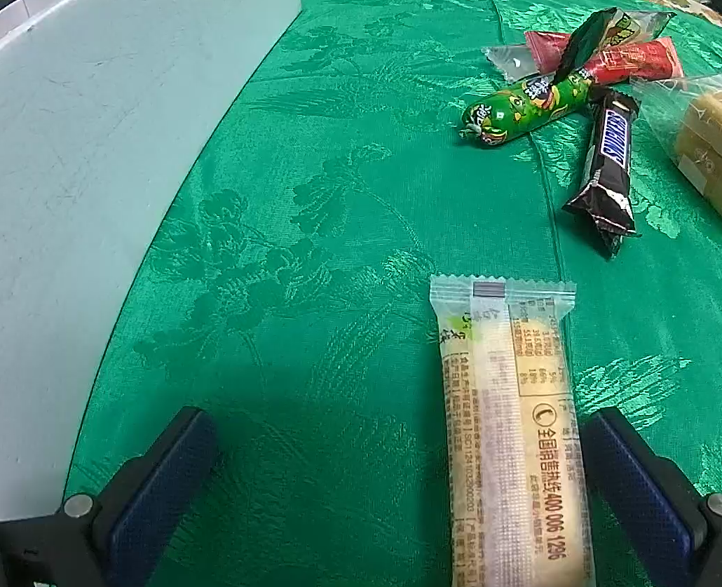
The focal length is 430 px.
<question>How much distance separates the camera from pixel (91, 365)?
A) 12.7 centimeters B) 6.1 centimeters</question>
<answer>A</answer>
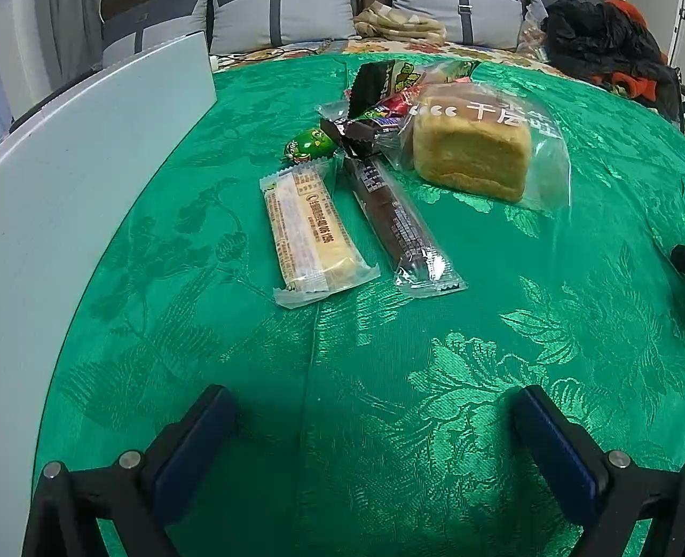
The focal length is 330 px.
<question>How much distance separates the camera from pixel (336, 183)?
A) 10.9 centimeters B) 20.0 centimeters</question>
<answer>B</answer>
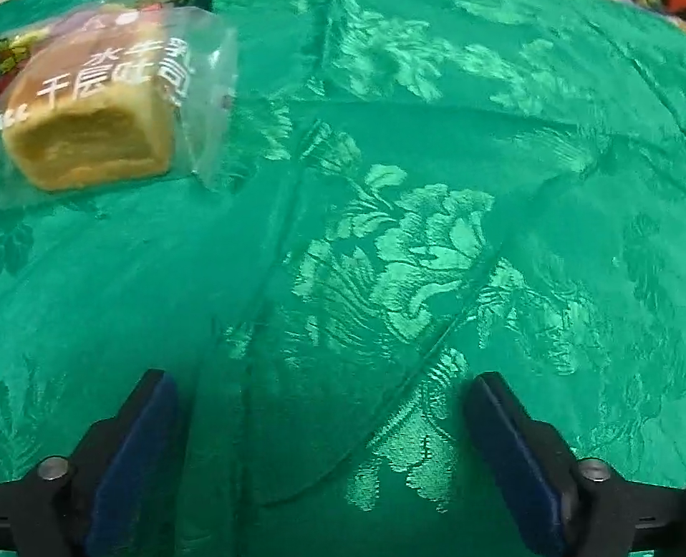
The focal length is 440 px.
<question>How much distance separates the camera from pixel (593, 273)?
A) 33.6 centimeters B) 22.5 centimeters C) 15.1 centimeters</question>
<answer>C</answer>
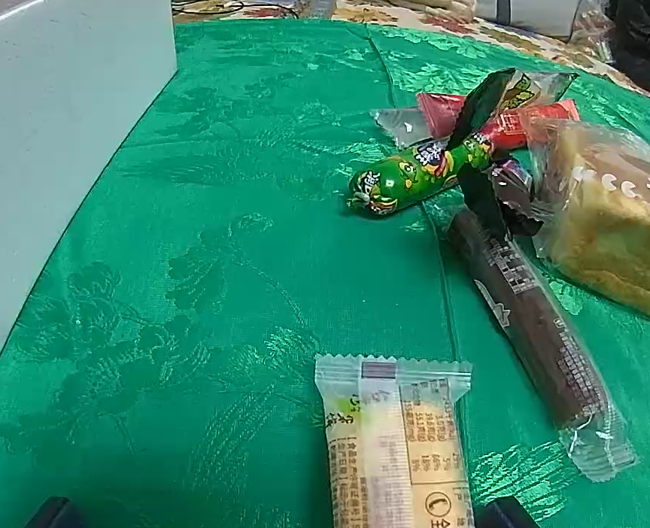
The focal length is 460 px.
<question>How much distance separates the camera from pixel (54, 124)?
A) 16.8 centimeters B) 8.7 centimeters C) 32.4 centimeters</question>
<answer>A</answer>
